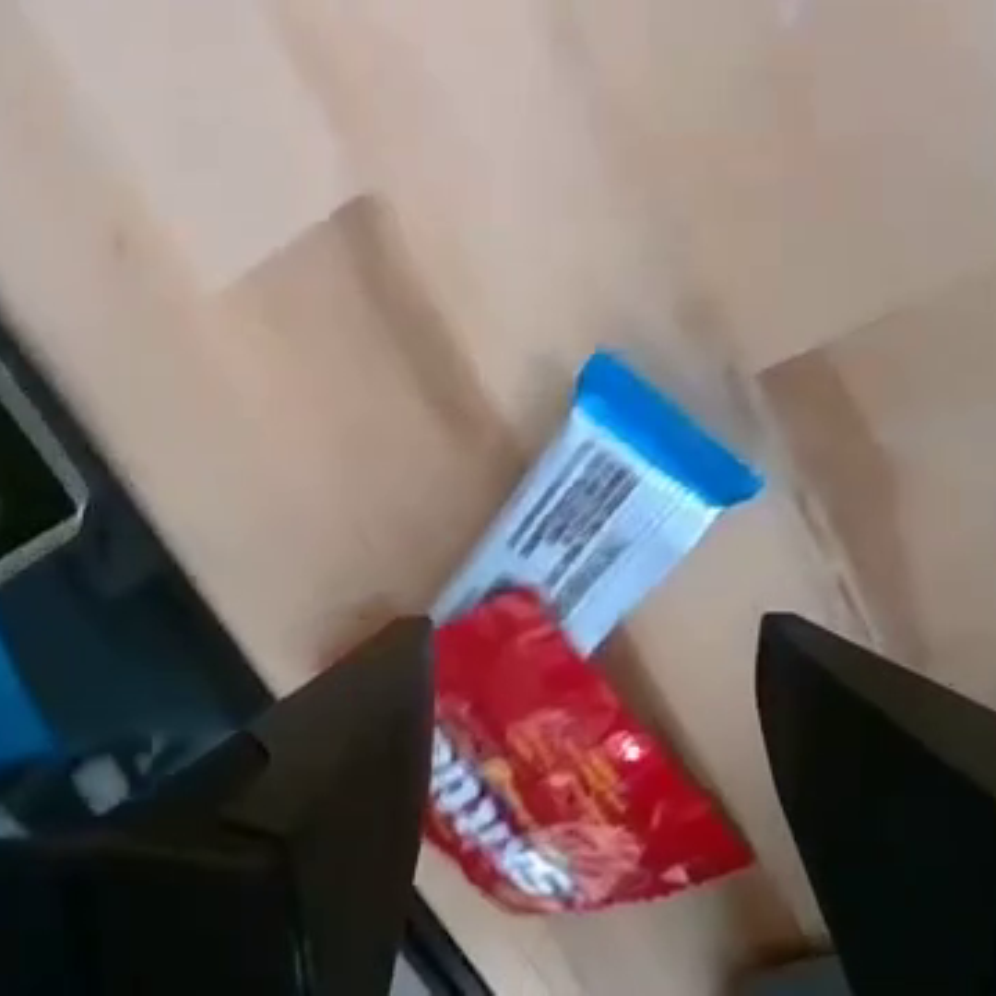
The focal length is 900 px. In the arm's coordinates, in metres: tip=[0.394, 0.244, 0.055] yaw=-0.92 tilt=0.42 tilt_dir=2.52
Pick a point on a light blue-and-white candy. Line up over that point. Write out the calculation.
Light blue-and-white candy: at (610, 504)
Where the gripper would land: (701, 490)
Offset right in the image ≈ -0.016 m
Offset up in the image ≈ -0.006 m
Image right, in the arm's axes = (cos(yaw), sin(yaw)) = (cos(-0.92), sin(-0.92)) = (0.606, -0.796)
Image up, in the arm's axes = (-sin(yaw), cos(yaw)) = (0.796, 0.606)
Move = offset right × image right + offset up × image up = -0.016 × (0.606, -0.796) + (-0.006) × (0.796, 0.606) = (-0.014, 0.009) m
Goal = tip + move = (0.394, 0.244) + (-0.014, 0.009) = (0.380, 0.253) m
Length of the move = √((-0.014)² + 0.009²) = 0.017 m
Already lined up (within 0.02 m)? 0.017 < 0.02, so yes
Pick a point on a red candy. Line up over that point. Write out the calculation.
Red candy: at (549, 784)
Where the gripper would land: (701, 490)
Offset right in the image ≈ -0.024 m
Offset up in the image ≈ -0.072 m
Image right, in the arm's axes = (cos(yaw), sin(yaw)) = (cos(-0.92), sin(-0.92)) = (0.606, -0.796)
Image up, in the arm's axes = (-sin(yaw), cos(yaw)) = (0.796, 0.606)
Move = offset right × image right + offset up × image up = -0.024 × (0.606, -0.796) + (-0.072) × (0.796, 0.606) = (-0.072, -0.025) m
Goal = tip + move = (0.394, 0.244) + (-0.072, -0.025) = (0.322, 0.219) m
Length of the move = √((-0.072)² + (-0.025)²) = 0.076 m
Already lined up (within 0.02 m)? 0.076 ≥ 0.02, so no
